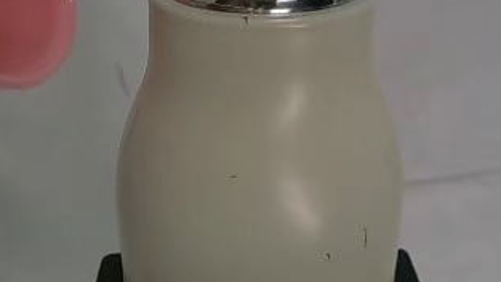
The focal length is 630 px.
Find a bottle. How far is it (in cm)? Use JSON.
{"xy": [260, 189], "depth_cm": 12.8}
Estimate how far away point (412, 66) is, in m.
0.525
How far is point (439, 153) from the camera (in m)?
0.514
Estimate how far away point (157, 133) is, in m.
0.136
